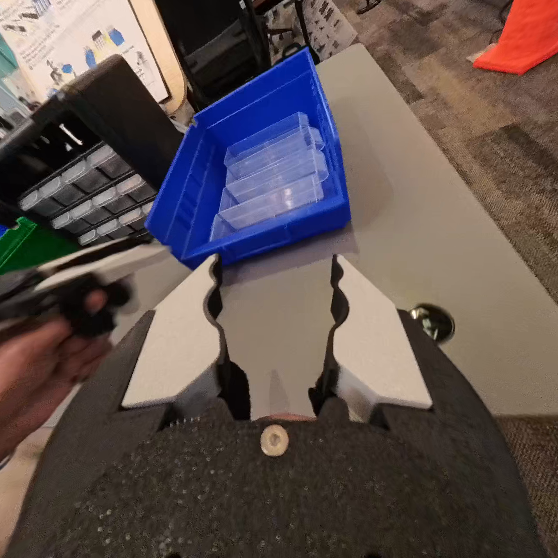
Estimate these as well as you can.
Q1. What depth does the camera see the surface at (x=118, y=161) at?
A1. 0.343m

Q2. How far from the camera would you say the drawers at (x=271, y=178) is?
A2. 0.340m

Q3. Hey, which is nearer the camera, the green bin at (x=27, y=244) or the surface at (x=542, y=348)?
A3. The surface at (x=542, y=348)

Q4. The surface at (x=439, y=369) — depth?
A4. 0.068m

